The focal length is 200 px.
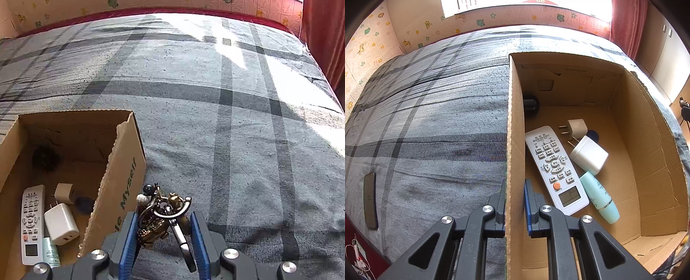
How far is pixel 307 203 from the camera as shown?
25.5cm

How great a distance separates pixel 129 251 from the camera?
0.078 meters

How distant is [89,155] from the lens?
311mm

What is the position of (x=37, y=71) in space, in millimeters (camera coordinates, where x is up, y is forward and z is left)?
(274, 577, 488)

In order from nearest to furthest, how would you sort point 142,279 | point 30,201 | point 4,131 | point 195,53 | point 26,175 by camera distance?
point 142,279 → point 30,201 → point 26,175 → point 4,131 → point 195,53

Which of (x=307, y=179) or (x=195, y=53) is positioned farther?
(x=195, y=53)

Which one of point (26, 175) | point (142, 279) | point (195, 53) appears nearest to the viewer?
point (142, 279)

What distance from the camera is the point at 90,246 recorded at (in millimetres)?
136

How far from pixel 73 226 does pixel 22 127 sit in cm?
19.0

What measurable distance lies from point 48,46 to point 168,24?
525mm

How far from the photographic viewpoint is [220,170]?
1.009 feet

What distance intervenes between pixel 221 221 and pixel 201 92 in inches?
10.97

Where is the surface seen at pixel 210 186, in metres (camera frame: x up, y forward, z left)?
(-0.069, 0.290, -0.058)

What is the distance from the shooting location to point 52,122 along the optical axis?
0.855 feet

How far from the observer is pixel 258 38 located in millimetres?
630

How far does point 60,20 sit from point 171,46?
1172 millimetres

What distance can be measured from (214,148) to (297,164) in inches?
6.23

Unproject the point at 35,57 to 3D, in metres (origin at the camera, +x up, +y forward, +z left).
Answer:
(0.382, 0.651, 0.576)

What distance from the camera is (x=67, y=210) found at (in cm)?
24.5

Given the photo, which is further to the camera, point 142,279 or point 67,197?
point 67,197

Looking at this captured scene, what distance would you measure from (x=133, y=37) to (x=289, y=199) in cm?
66.8

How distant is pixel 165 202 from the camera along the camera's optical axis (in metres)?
0.114

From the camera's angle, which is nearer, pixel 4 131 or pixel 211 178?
pixel 211 178
